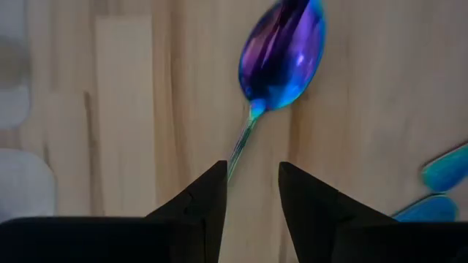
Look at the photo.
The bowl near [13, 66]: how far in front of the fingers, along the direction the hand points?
Something like 0.079 m.

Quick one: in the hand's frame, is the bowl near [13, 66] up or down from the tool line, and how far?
You'd move 0.043 m up.

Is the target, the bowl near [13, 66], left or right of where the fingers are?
Looks like left.

